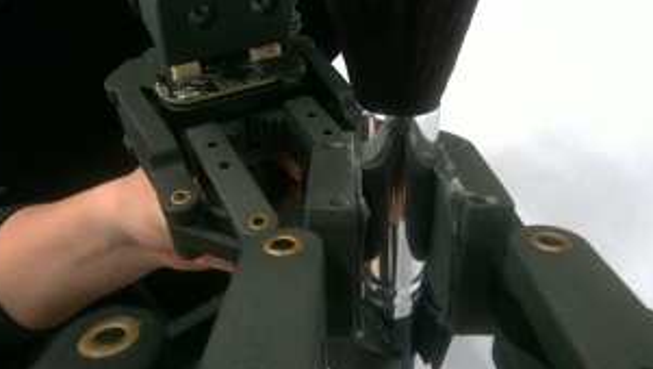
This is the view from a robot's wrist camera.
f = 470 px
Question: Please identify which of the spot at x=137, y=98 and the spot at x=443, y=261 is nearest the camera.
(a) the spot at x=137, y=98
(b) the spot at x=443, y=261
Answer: b

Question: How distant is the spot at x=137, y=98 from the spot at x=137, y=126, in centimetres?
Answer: 1.4 centimetres

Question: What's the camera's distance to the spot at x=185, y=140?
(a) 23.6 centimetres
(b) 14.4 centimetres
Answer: b

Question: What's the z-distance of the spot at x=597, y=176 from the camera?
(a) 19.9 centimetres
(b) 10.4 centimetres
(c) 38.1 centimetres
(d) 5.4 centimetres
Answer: a

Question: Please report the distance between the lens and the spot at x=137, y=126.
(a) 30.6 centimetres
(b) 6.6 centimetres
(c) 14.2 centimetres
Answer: c

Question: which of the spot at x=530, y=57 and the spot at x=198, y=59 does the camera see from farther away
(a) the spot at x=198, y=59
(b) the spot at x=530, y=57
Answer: b

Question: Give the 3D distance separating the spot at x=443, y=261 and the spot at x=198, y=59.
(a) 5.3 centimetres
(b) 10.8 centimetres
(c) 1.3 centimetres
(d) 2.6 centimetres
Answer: b

